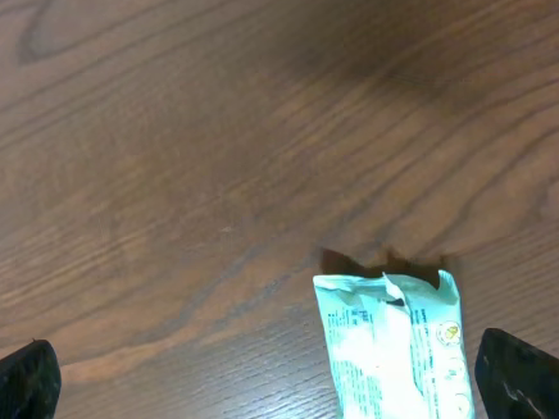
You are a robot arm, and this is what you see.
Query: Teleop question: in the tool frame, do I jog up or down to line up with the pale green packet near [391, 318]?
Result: down
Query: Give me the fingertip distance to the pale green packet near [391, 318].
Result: approximately 14.3 centimetres
